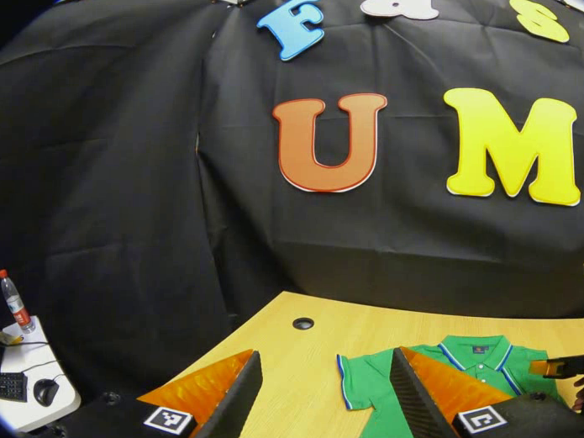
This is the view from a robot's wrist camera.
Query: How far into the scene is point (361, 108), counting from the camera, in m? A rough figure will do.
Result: 0.60 meters from the camera.
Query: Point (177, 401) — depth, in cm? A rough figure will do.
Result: 8 centimeters from the camera.
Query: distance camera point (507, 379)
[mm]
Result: 274 millimeters from the camera.
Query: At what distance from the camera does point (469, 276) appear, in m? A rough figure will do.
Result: The depth is 0.52 meters.
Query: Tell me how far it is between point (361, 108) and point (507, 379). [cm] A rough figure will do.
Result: Somewhere around 74 centimeters.
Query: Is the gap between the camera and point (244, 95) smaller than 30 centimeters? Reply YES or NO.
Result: NO
